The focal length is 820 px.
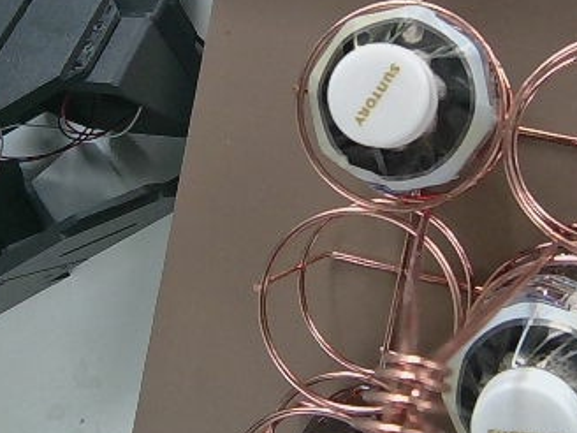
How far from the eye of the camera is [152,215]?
0.53 m

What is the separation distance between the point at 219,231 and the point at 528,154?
18.0 cm

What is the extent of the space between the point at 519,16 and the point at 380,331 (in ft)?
0.61

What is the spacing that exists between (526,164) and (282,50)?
0.487 feet

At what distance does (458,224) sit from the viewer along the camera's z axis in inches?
17.32

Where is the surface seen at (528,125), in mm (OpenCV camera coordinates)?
(126, -47, 426)

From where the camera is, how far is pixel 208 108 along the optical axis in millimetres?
476

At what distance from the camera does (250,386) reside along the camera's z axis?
484 millimetres

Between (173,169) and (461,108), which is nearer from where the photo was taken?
(461,108)

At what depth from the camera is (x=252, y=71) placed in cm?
46.6

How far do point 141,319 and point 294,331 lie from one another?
0.18 metres

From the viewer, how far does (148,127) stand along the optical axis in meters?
0.56

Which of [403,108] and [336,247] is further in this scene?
[336,247]

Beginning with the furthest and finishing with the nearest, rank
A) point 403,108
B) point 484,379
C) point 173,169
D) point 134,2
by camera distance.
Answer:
point 173,169
point 134,2
point 484,379
point 403,108

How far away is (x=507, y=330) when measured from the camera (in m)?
0.27

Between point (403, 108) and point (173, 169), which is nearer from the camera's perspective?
point (403, 108)

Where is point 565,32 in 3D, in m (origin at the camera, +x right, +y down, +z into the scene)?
(0.143, -0.095, 0.415)

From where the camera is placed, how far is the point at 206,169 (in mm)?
480

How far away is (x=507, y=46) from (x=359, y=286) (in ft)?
0.50

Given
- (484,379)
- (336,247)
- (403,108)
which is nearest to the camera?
(403,108)

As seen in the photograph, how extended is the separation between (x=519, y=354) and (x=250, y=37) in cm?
26.9

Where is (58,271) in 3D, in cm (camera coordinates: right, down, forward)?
(-16.0, 3.8, 57.8)

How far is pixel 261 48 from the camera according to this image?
463 millimetres
